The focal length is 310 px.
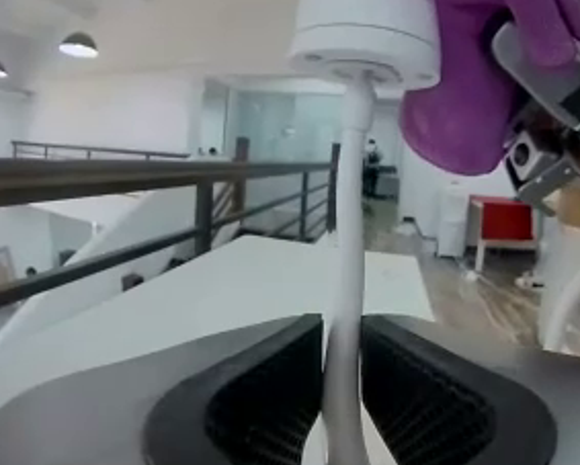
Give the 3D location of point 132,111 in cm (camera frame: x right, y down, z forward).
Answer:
(-293.1, -206.7, 513.7)

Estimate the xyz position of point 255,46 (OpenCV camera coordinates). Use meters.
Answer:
(-0.606, -2.788, 4.162)

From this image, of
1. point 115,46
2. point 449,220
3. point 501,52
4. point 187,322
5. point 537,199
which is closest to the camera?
point 501,52

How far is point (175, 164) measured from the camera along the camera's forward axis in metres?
0.897

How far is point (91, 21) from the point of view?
4.693 meters

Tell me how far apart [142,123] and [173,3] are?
217.3 centimetres

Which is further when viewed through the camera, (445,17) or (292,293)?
(292,293)

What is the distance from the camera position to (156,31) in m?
4.459

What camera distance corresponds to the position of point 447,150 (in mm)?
163

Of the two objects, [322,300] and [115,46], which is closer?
[322,300]

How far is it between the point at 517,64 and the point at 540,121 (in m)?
0.094

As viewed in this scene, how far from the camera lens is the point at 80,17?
4543 mm

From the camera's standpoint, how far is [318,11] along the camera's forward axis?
0.100 m

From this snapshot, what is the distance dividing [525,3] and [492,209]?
3928 mm

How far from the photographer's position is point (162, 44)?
14.795 feet

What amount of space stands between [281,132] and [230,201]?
222.1 cm

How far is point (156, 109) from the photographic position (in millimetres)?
5007

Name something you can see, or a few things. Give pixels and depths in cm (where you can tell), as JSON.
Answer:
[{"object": "cable", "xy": [345, 261]}, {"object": "cloth", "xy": [492, 3], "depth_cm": 9.4}]
